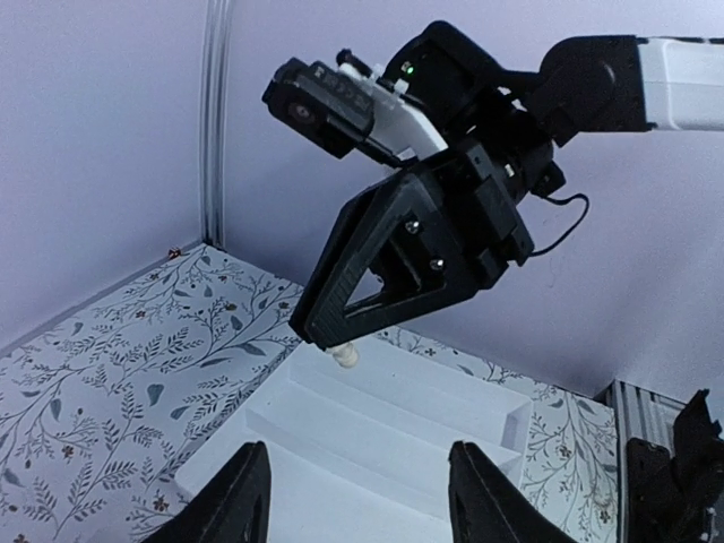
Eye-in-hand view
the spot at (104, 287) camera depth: 50.6 centimeters
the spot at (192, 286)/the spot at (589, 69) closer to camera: the spot at (589, 69)
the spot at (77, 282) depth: 45.6 centimeters
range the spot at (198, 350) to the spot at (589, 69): 45.9 centimeters
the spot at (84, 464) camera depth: 26.4 centimeters
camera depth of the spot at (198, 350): 42.5 centimeters
